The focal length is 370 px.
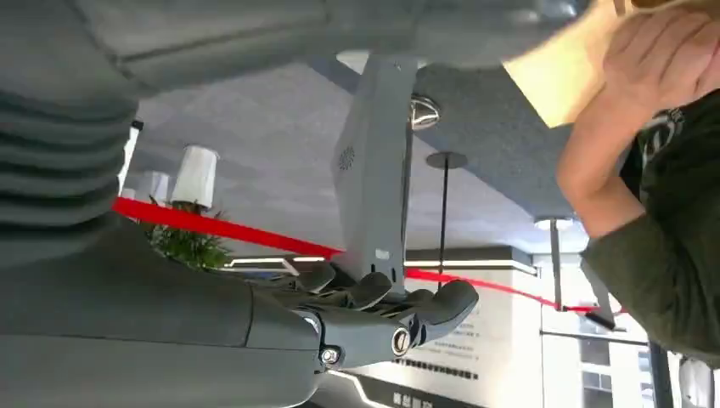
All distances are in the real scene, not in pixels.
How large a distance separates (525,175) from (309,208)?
2138mm

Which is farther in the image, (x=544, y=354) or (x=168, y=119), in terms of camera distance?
(x=544, y=354)

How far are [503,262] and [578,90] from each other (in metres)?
4.54

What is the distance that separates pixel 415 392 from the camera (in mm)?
4572

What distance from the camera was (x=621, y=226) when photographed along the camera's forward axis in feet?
1.92

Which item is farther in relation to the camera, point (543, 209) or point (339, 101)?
point (543, 209)

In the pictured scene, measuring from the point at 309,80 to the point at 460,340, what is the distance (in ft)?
12.49

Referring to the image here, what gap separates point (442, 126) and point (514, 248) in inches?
127.27

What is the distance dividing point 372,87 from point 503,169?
1556 mm

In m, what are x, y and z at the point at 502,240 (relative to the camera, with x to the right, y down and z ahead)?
(1.760, 0.428, 4.555)

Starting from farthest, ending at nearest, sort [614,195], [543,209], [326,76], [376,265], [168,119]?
[543,209] > [168,119] > [326,76] > [376,265] > [614,195]

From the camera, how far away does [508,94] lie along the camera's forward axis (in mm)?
1724

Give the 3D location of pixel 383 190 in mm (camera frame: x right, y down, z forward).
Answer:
(81, -55, 1305)

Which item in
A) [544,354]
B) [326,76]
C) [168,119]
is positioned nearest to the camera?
[326,76]

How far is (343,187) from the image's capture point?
52.50 inches

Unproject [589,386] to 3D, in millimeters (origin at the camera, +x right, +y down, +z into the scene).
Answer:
(2595, 2036, 4118)

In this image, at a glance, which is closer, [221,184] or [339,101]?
[339,101]

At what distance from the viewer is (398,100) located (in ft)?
4.70

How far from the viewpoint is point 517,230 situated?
404.7 cm

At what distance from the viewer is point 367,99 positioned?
4.449 ft

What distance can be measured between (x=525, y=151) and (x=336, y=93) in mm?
1236

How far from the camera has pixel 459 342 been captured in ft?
14.69

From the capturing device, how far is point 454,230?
4.29 metres
